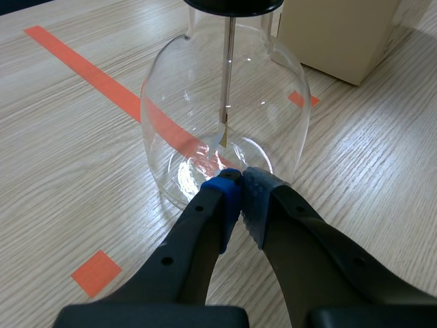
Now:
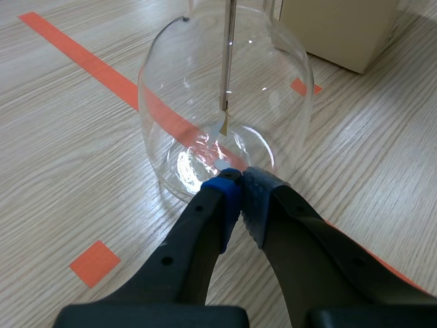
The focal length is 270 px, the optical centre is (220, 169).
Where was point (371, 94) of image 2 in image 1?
[368, 105]
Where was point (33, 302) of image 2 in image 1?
[35, 312]
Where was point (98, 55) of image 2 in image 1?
[101, 67]
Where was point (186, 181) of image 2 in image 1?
[186, 191]
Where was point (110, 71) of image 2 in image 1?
[112, 83]
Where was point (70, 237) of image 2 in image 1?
[72, 247]
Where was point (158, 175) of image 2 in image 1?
[159, 185]
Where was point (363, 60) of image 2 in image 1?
[359, 72]
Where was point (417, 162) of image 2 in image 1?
[413, 172]
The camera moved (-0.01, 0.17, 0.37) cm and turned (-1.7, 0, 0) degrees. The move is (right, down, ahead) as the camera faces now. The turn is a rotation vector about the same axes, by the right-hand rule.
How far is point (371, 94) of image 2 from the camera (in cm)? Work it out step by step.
In image 1: (368, 105)
Lens distortion: small
Without the rotation = (368, 105) rotated by (1.7, 0, 0) degrees = (369, 96)
Parallax in x = 369 - 371 = -2 px, too small to triangulate
Depth ~ 23.6 cm
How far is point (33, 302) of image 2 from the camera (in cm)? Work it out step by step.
In image 1: (35, 312)
Lens distortion: small
Without the rotation = (35, 312) rotated by (1.7, 0, 0) degrees = (38, 302)
Parallax in x = 38 - 33 = 5 px, too small to triangulate
Depth ~ 13.7 cm
